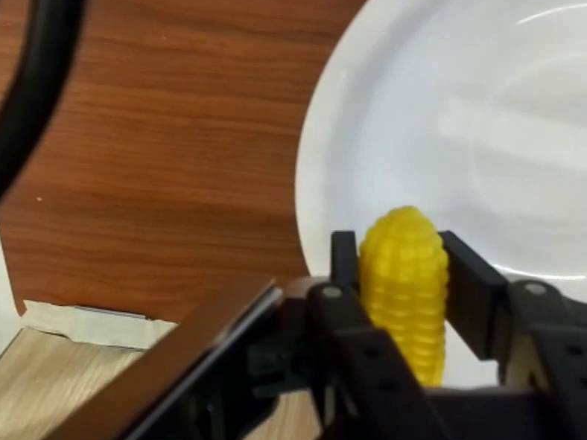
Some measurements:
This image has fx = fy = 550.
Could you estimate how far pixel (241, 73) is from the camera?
Around 260 millimetres
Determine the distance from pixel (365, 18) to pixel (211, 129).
Around 109 millimetres
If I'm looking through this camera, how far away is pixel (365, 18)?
Around 196 millimetres
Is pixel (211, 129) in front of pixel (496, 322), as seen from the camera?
No
